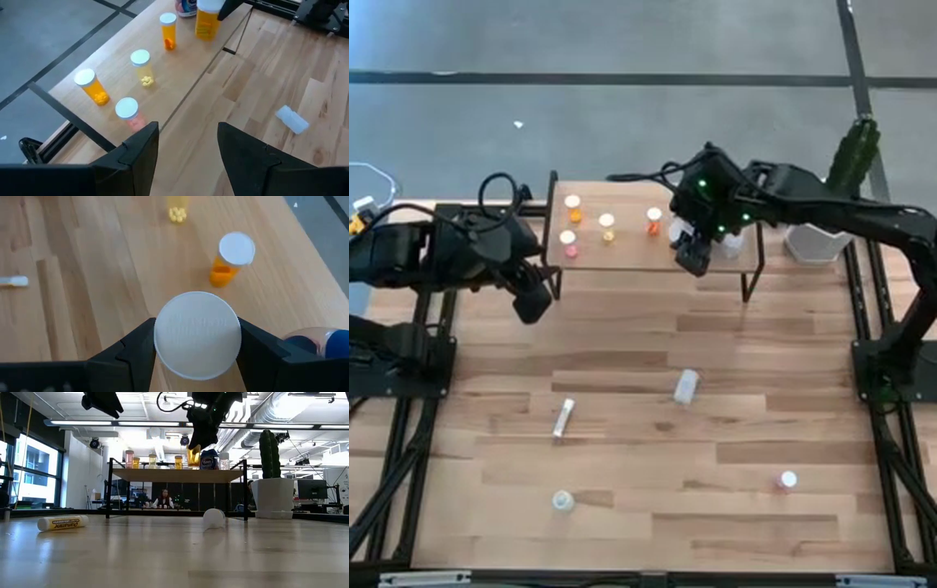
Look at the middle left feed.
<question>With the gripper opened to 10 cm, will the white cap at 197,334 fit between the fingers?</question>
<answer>Yes</answer>
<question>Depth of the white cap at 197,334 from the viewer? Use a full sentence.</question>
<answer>The white cap at 197,334 lies at roughly 9 cm from the camera.</answer>
